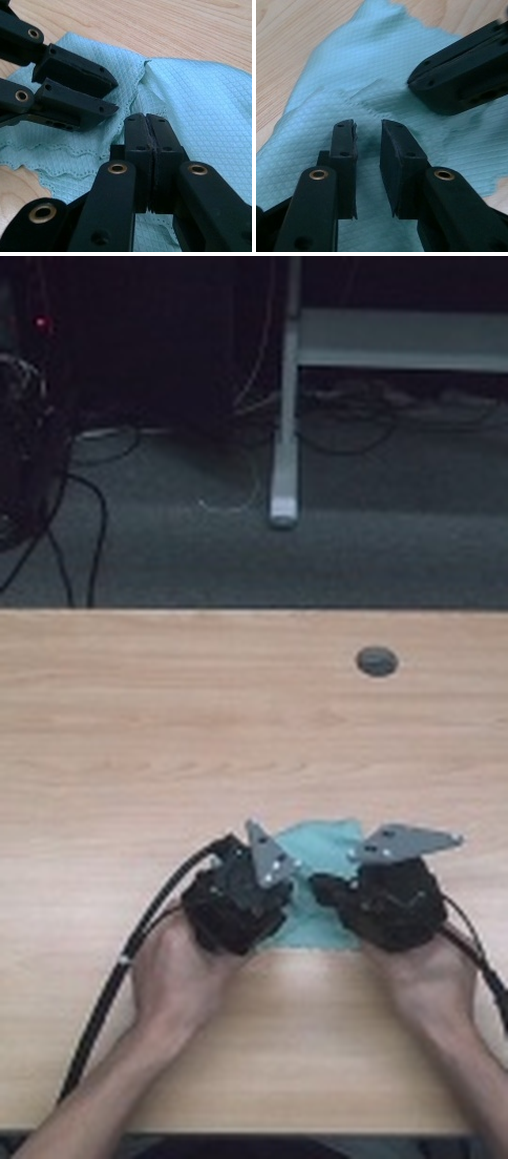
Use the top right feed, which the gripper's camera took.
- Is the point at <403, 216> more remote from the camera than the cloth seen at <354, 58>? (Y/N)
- N
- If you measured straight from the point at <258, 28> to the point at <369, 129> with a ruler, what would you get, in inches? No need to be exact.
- 5 inches
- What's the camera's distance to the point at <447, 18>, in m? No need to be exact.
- 0.17 meters
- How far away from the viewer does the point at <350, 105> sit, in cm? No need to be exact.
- 10 centimeters
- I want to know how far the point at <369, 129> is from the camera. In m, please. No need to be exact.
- 0.10 meters
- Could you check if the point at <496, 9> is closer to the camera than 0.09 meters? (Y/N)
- N
